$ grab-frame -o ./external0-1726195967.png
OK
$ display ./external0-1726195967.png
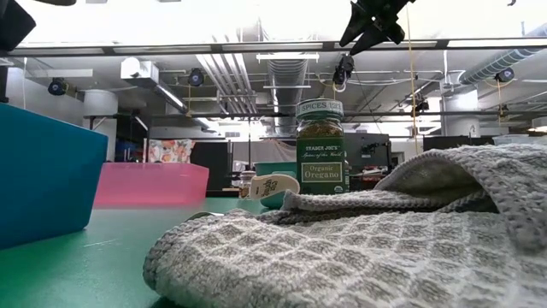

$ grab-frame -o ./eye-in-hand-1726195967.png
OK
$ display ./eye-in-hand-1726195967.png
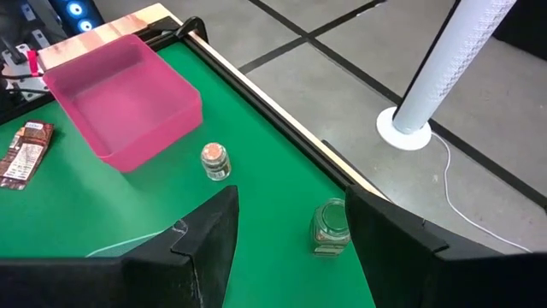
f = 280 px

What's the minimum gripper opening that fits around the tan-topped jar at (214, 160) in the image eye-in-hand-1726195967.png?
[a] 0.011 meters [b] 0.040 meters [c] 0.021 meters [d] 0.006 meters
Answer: b
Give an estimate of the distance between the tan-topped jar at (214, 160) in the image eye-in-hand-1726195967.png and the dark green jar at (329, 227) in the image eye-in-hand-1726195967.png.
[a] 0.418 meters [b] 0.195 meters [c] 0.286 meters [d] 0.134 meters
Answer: b
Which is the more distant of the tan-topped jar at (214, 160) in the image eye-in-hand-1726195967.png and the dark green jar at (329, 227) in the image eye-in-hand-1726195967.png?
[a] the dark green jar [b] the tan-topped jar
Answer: b
